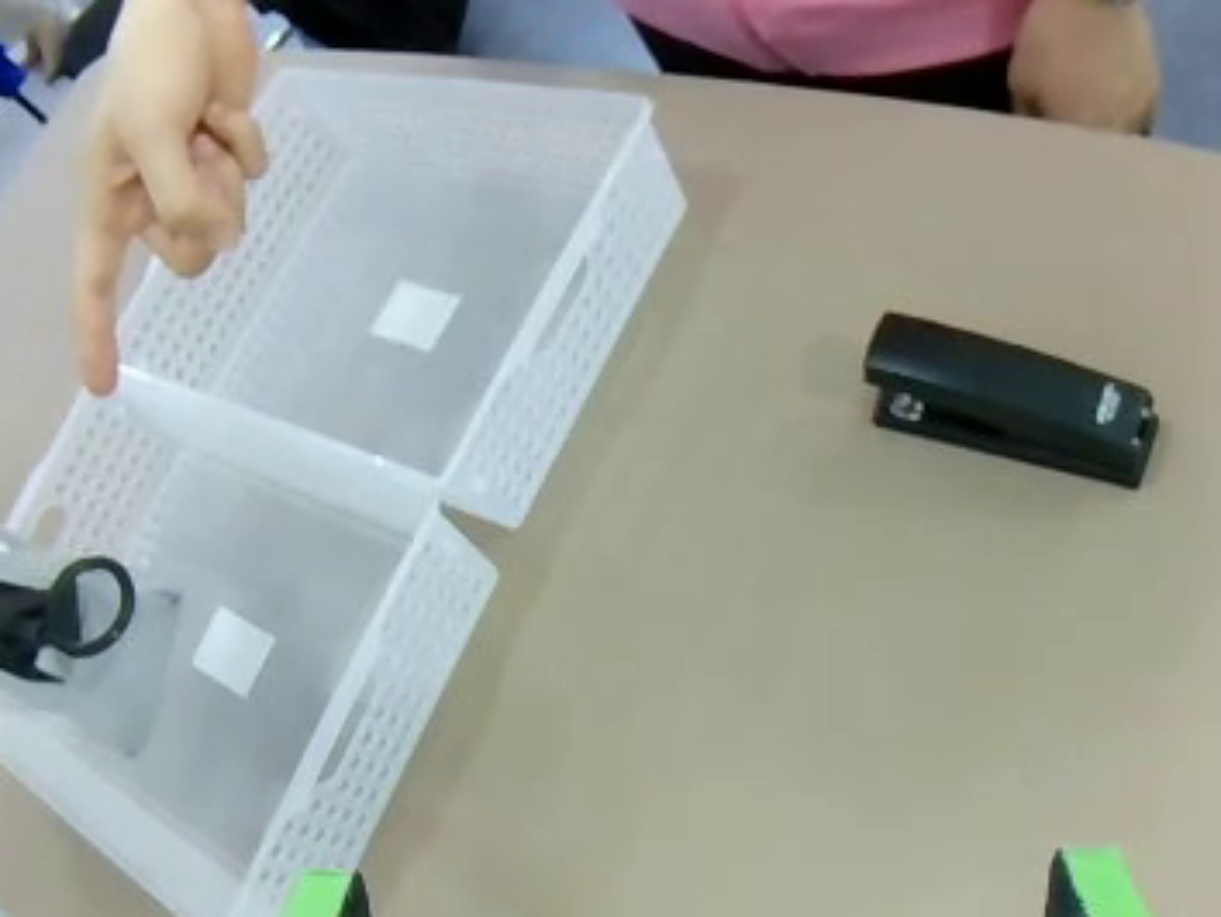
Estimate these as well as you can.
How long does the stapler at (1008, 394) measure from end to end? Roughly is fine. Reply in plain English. I'd guess 0.12m.
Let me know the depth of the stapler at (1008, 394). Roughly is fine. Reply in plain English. It's about 0.47m away.
